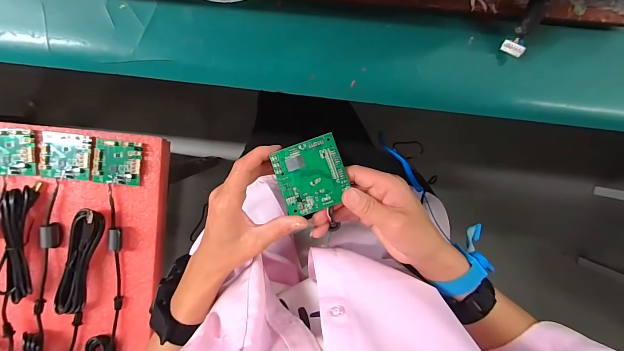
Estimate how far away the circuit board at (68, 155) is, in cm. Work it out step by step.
Endpoints: (39, 154), (91, 154)
Physical size ≈ 6.8 cm
Size in pixels = 91 - 39 = 52 px
Focal length ≈ 310 px
Depth = focal length * physical size / size in pixels = 310 * 6.8 / 52 = 40.5 cm
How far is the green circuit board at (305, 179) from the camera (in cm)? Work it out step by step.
Endpoints: (299, 142), (322, 209)
Physical size ≈ 6.1 cm
Size in pixels = sqrt((322 - 299)^2 + (209 - 142)^2) = 71 px
Depth = focal length * physical size / size in pixels = 310 * 6.1 / 71 = 26.6 cm
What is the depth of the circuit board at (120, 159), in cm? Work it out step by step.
Endpoints: (92, 160), (141, 165)
Physical size ≈ 6.5 cm
Size in pixels = sqrt((141 - 92)^2 + (165 - 160)^2) = 49 px
Depth = focal length * physical size / size in pixels = 310 * 6.5 / 49 = 41.1 cm
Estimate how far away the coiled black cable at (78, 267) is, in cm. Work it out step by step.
Endpoints: (92, 210), (65, 313)
Physical size ≈ 14.2 cm
Size in pixels = sqrt((92 - 65)^2 + (313 - 210)^2) = 106 px
Depth = focal length * physical size / size in pixels = 310 * 14.2 / 106 = 41.5 cm
